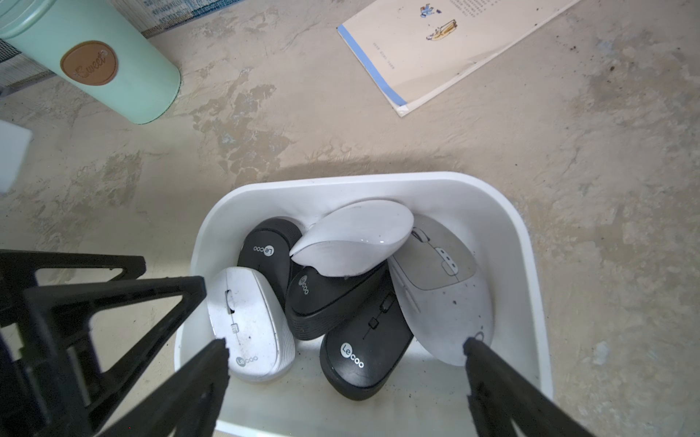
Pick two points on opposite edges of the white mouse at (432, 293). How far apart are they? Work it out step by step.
Real size ≈ 6.4 cm
Edges: (402, 311), (479, 267)
Apparent size = √((479 − 402)² + (311 − 267)²) = 89 px
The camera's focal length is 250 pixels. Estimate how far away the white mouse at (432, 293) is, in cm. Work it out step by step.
Distance from the camera = focal length × real size ÷ apparent size = 250 × 6.4 ÷ 89 = 18.0 cm
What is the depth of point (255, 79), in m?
0.344
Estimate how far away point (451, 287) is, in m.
0.170
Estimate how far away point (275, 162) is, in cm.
29.6
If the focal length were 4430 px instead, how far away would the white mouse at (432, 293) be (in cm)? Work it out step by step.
Distance from the camera = focal length × real size ÷ apparent size = 4430 × 6.4 ÷ 89 = 318.6 cm
